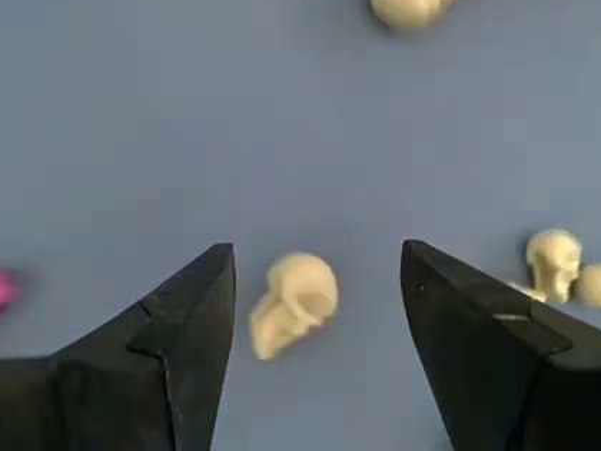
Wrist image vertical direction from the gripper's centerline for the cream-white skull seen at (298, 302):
down
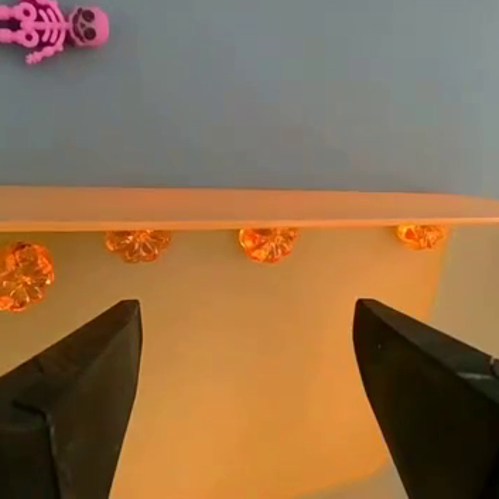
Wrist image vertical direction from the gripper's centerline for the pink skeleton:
up
